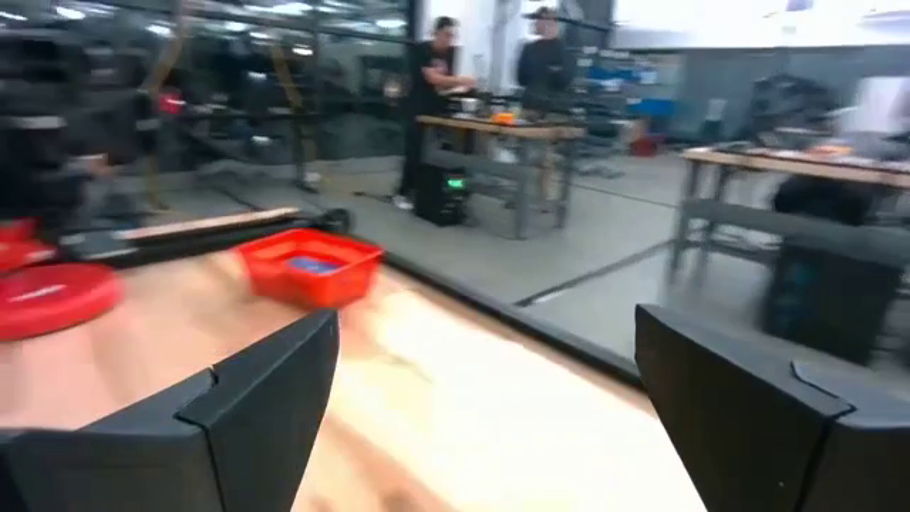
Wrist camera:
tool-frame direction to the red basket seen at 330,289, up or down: Down
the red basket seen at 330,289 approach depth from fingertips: 15.1in
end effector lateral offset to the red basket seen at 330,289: Left 5.9in
